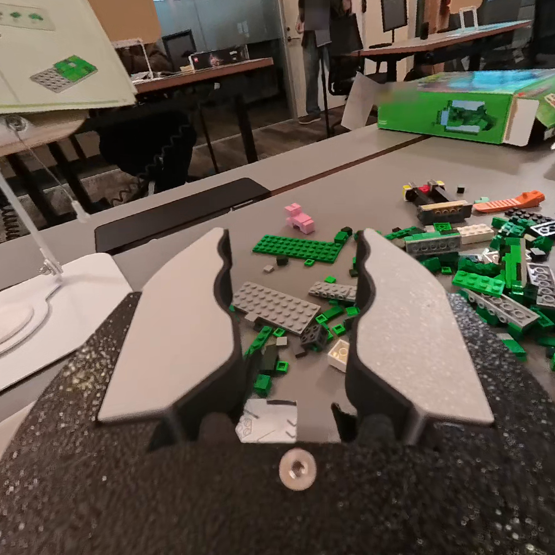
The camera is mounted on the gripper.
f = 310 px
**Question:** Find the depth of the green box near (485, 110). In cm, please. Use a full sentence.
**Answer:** The estimated depth of the green box near (485, 110) from the camera is 46.2 centimetres.

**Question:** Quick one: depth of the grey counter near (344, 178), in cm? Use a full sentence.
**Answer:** From where the picture was taken, the grey counter near (344, 178) is about 47.5 centimetres away.

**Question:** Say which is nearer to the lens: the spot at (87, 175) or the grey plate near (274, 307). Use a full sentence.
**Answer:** The spot at (87, 175) and the grey plate near (274, 307) differ in depth, and the closer of them is the grey plate near (274, 307).

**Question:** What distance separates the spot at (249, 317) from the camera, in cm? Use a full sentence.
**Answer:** The depth of the spot at (249, 317) is 26.3 centimetres.

